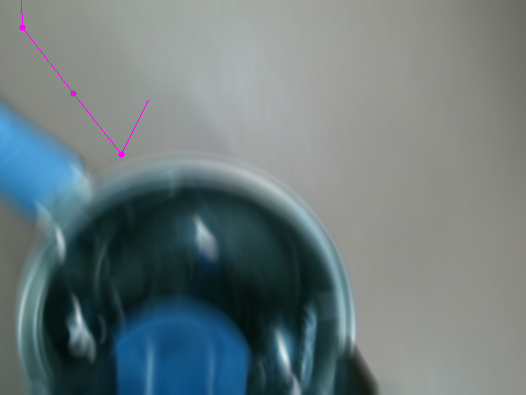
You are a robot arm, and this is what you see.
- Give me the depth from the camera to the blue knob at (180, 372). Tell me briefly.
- The depth of the blue knob at (180, 372) is 5.7 inches.
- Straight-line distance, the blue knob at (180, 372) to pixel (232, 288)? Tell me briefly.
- Straight-line distance, the blue knob at (180, 372) to pixel (232, 288): 3.0 inches.
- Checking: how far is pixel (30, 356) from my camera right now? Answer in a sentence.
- In this image, the depth of pixel (30, 356) is roughly 7.2 inches.
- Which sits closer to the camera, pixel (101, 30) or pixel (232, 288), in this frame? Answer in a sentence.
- Of pixel (101, 30) and pixel (232, 288), the camera is closer to pixel (232, 288).
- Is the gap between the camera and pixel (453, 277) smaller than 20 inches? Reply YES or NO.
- YES.
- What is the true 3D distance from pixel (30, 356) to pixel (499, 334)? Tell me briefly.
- The 3D distance between pixel (30, 356) and pixel (499, 334) comes to 13.0 inches.
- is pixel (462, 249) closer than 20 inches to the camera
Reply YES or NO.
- YES.
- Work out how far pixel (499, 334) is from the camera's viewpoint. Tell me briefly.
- From the lens, pixel (499, 334) is about 11.8 inches away.
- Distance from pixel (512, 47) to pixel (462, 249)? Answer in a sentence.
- The actual distance between pixel (462, 249) and pixel (512, 47) is close to 6.1 inches.
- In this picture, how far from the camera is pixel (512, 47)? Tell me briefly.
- The range from the camera to pixel (512, 47) is 11.2 inches.
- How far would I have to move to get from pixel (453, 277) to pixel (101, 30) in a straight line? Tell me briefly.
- Between pixel (453, 277) and pixel (101, 30), the distance is 12.5 inches.
